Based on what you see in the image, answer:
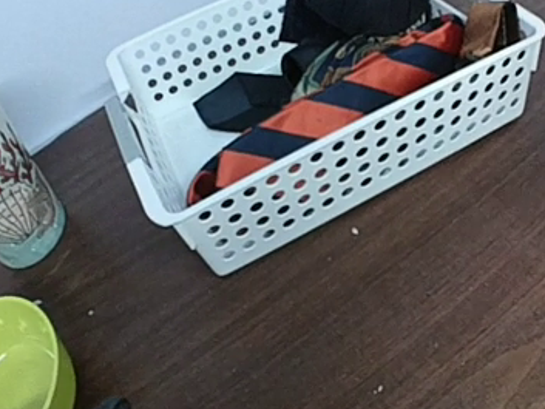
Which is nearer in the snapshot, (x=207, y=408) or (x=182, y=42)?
(x=207, y=408)

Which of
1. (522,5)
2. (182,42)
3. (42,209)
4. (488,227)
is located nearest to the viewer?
(488,227)

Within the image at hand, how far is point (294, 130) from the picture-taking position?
33.1cm

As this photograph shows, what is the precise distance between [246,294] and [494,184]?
0.628ft

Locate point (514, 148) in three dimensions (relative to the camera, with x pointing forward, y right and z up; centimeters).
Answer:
(36.3, 18.4, 4.1)

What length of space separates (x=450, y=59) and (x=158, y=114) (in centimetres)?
26.2

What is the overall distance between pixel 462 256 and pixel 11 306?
0.305 m

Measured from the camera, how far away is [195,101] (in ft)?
1.565

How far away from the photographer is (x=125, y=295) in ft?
1.204

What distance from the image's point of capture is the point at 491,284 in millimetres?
304

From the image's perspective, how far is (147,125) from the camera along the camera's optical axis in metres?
0.422

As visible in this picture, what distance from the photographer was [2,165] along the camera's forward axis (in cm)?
34.2

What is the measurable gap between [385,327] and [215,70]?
283mm

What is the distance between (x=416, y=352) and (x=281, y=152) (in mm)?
149

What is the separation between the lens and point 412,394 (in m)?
0.277

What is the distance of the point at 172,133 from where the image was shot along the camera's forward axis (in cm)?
45.8

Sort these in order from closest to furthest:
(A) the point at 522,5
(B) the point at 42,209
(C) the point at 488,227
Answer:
(C) the point at 488,227 → (B) the point at 42,209 → (A) the point at 522,5

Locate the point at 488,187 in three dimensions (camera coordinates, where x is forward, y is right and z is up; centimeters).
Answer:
(34.9, 15.4, 1.1)

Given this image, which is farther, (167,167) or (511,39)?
(167,167)

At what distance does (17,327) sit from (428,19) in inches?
16.52

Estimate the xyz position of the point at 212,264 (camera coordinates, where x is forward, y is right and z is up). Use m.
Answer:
(0.340, -0.040, -0.040)

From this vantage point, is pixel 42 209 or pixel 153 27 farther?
pixel 153 27

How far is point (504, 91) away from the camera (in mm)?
342
